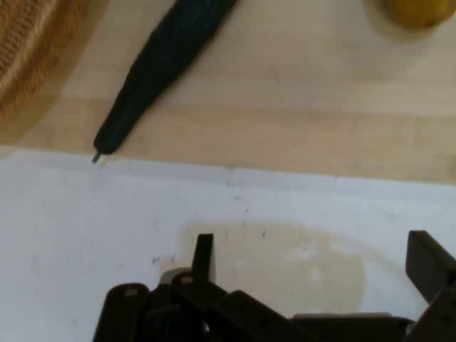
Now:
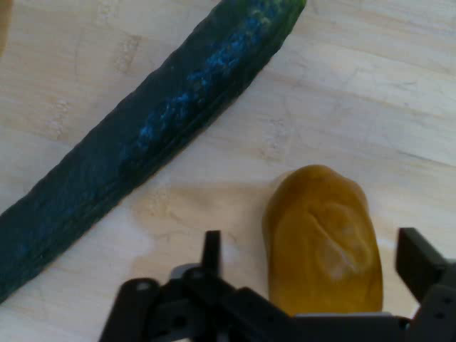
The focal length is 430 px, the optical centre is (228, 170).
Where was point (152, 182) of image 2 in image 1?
out of view
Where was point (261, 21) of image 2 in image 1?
out of view
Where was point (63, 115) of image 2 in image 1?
out of view
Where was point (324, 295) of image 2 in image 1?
out of view
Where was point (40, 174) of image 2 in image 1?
out of view
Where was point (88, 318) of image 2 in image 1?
[256, 60]
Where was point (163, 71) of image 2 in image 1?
out of view
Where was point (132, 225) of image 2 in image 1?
out of view
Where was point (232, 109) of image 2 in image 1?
out of view
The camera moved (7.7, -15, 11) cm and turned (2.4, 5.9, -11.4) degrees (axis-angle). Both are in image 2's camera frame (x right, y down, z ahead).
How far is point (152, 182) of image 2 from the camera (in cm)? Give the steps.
Same point in image 1: out of view, so can't triangulate
Depth by eye ≈ 24.0 cm
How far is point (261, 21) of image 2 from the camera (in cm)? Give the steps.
Same point in image 1: out of view, so can't triangulate
Depth by eye ≈ 20.5 cm
